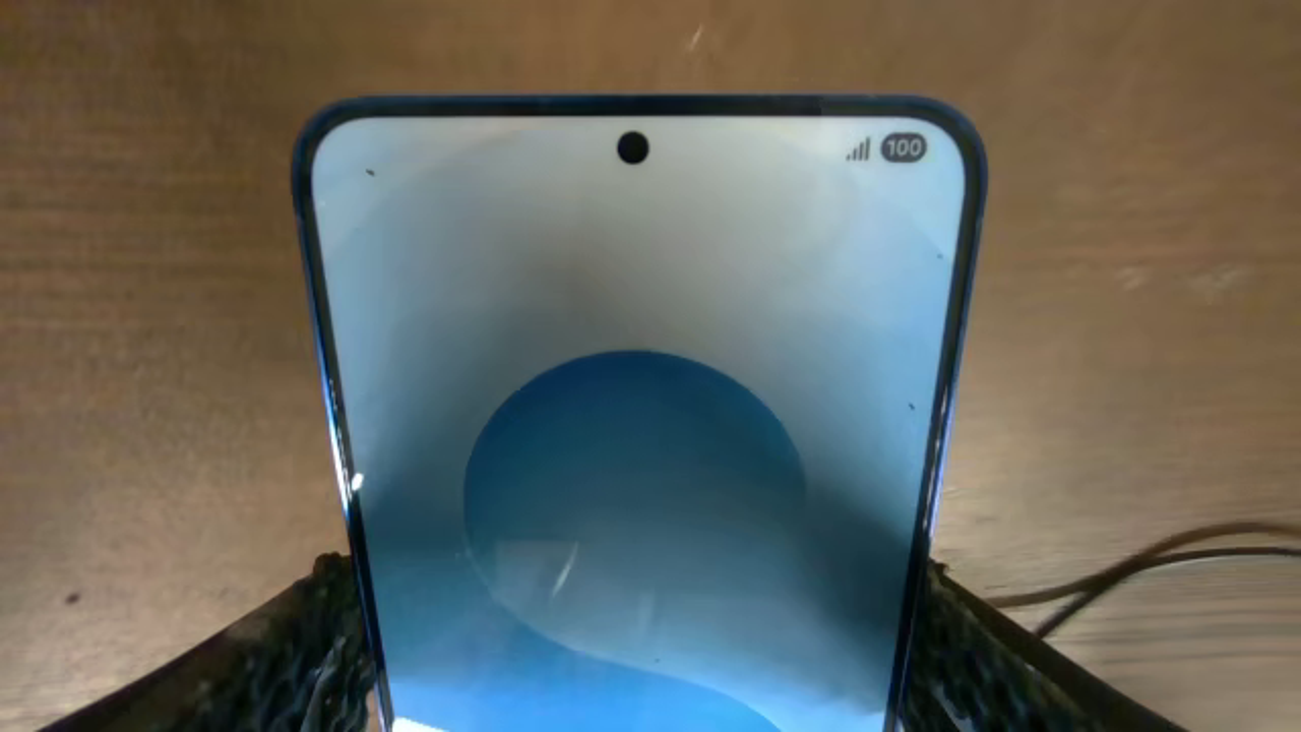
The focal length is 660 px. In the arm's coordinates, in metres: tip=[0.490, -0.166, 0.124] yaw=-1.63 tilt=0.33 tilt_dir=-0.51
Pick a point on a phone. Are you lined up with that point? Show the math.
Phone: at (639, 283)
Spot straight below the gripper: (645, 601)
Gap right in the picture ≈ -0.003 m
Gap up in the picture ≈ 0.046 m
Picture right, in the arm's axes = (cos(yaw), sin(yaw)) = (cos(-1.63), sin(-1.63)) = (-0.059, -0.998)
Picture up, in the arm's axes = (-sin(yaw), cos(yaw)) = (0.998, -0.059)
Move = gap right × picture right + gap up × picture up = -0.003 × (-0.059, -0.998) + 0.046 × (0.998, -0.059) = (0.046, 0.000) m
Target = tip + move = (0.490, -0.166) + (0.046, 0.000) = (0.536, -0.166) m
Distance to move = √(0.046² + 0.000²) = 0.046 m
Lined up (within 0.02 m)? 0.046 ≥ 0.02, so no
